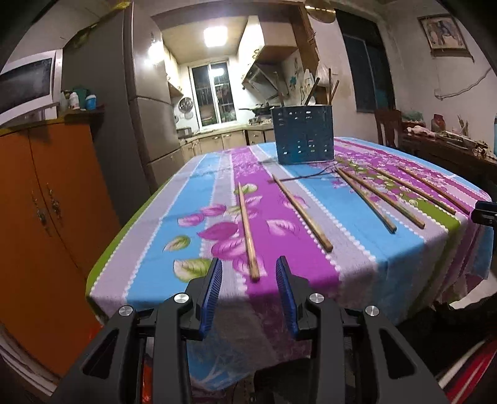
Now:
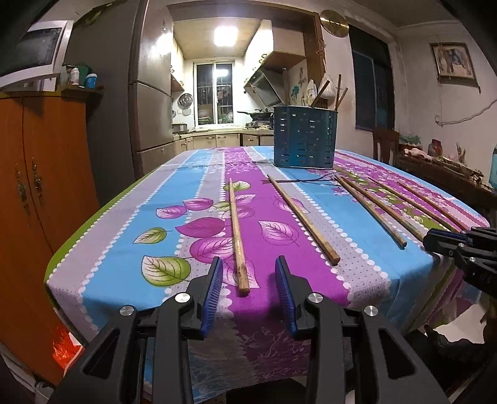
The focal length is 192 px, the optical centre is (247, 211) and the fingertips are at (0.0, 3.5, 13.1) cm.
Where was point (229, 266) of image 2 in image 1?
[243, 261]
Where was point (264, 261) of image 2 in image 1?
[271, 253]
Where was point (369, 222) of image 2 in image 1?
[364, 210]
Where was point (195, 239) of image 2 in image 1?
[215, 241]
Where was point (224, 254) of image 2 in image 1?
[238, 251]
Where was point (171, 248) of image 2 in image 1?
[196, 251]
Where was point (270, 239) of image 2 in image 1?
[275, 235]
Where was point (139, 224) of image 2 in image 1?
[165, 233]
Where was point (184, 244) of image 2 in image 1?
[206, 247]
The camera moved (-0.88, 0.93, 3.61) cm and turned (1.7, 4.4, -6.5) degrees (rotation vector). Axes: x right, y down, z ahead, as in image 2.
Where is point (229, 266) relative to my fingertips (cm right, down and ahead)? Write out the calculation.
Match in image 1: (243, 261)
Lens distortion: small
Without the rotation = (243, 261) rotated by (-1.7, -4.4, 6.5) degrees = (222, 266)
Shift in x = 222 − 229 = -7 px, too small to triangulate
Depth by eye ≈ 13.8 cm
Right of the camera ≈ -1.4 cm
Down from the camera ≈ 4.1 cm
From the fingertips = (right, down, depth) − fingertips = (-1.4, 4.1, 13.8) − (0.0, 3.5, 13.1) = (-1.4, 0.6, 0.7) cm
Would the fingertips close on that exact spot? maybe
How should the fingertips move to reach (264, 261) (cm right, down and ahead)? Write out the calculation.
Match in image 1: (271, 253)
Lens distortion: small
Without the rotation = (271, 253) rotated by (-1.7, -4.4, 6.5) degrees = (251, 260)
Shift in x = 251 − 264 = -13 px
Pixels from centre = 251 − 247 = 4 px
Depth = (focal length × move right − pixels from centre × move ahead) ÷ shift = (192 × (-0.88) − 4 × 3.61) ÷ (-13) = (-168.96 − 14.44) ÷ (-13) = -183.4 ÷ (-13) = 14.1 cm
Right of the camera = (x − centre x) × depth ÷ focal length = (264 − 247) × 14.1 ÷ 192 = 1.2 cm
Down from the camera = (y − centre y) × depth ÷ focal length = (261 − 211) × 14.1 ÷ 192 = 3.7 cm
From the fingertips = (right, down, depth) − fingertips = (1.2, 3.7, 14.1) − (0.0, 3.5, 13.1) = (1.2, 0.2, 1.0) cm
Would the fingertips close on that exact spot? maybe
